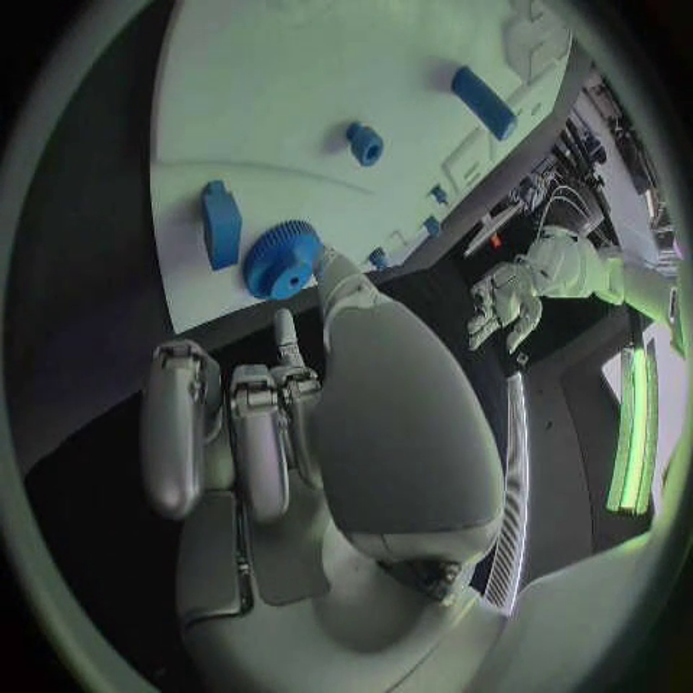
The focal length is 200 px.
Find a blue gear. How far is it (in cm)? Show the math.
Position in the image: (280, 263)
Opposite edges: (251, 293), (314, 229)
Span in the image = √((314 - 251)² + (293 - 229)²) = 90 px
True span ≈ 5.5 cm
Distance = focal length · true span / span in the image = 200 · 5.5 / 90 = 12.2 cm
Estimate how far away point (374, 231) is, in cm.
19.4
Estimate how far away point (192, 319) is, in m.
0.12
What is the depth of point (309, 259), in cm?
12.9
